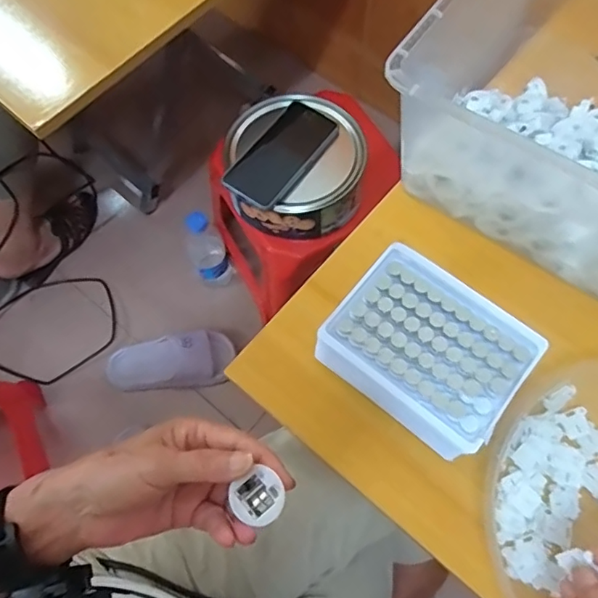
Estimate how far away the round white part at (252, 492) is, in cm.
30.9
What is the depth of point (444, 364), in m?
0.368
